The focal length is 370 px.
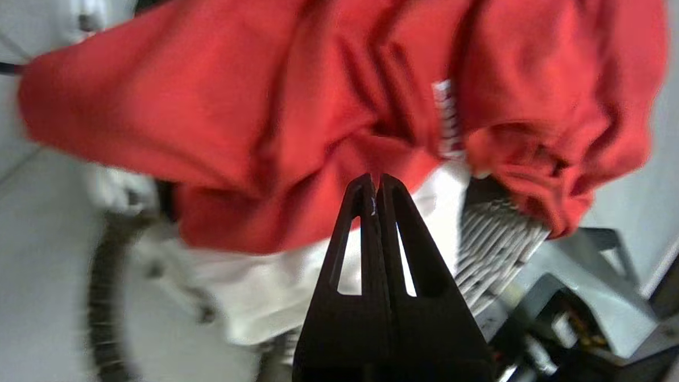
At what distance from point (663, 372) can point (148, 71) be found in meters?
0.422

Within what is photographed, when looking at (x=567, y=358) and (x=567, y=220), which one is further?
(x=567, y=358)

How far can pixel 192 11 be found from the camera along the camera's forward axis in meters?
0.167

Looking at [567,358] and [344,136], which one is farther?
[567,358]

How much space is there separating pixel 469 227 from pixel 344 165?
20.1 cm

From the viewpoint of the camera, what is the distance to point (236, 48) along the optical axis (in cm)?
17.1

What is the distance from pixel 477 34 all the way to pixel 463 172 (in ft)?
0.271

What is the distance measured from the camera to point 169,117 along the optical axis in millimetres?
164

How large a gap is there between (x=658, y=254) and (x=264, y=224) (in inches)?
51.81

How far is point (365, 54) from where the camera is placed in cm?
18.2

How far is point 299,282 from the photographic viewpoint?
220 mm

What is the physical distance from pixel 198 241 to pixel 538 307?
17.52 inches

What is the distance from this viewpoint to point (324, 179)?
0.616 feet

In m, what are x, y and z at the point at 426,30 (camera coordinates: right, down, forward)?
(0.044, -0.081, 0.191)

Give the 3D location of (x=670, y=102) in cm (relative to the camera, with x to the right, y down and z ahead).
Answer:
(85.7, -23.0, 97.1)

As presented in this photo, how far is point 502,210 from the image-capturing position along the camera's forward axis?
330mm

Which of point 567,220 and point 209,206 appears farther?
point 567,220

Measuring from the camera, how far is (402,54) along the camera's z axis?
0.596ft

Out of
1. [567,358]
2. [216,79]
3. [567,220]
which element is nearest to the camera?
[216,79]

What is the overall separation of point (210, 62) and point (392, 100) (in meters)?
0.085

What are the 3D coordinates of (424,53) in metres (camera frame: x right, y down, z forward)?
(0.043, -0.069, 0.190)

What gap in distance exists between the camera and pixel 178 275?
0.632 feet

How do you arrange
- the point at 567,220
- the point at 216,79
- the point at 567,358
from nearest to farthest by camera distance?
1. the point at 216,79
2. the point at 567,220
3. the point at 567,358
